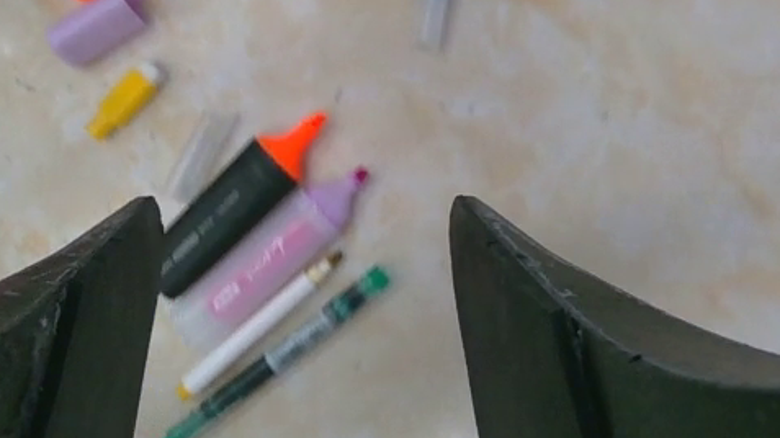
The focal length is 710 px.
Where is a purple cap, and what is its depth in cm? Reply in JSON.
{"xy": [107, 22], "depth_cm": 30.7}
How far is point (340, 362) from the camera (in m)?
0.290
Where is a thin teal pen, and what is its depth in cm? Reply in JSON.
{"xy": [275, 362], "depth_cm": 28.9}
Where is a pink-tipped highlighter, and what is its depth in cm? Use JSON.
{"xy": [288, 239], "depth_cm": 28.6}
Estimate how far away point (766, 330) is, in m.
0.272
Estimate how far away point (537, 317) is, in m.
0.092
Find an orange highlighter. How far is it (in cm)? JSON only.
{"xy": [260, 177], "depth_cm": 29.0}
